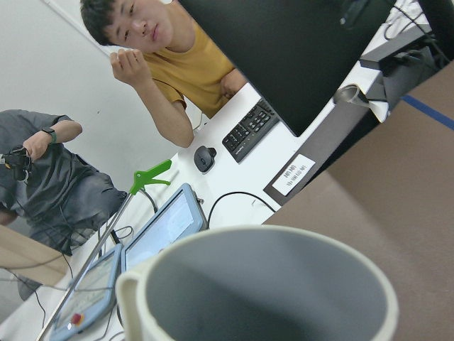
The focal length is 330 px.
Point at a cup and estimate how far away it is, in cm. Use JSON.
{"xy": [251, 282], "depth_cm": 15.2}
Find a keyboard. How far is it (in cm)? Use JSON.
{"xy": [260, 118], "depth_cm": 88.2}
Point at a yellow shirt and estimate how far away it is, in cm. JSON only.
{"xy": [191, 74], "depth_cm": 114.0}
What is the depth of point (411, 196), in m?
0.381
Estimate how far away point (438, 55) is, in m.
0.553
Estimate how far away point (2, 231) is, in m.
1.197
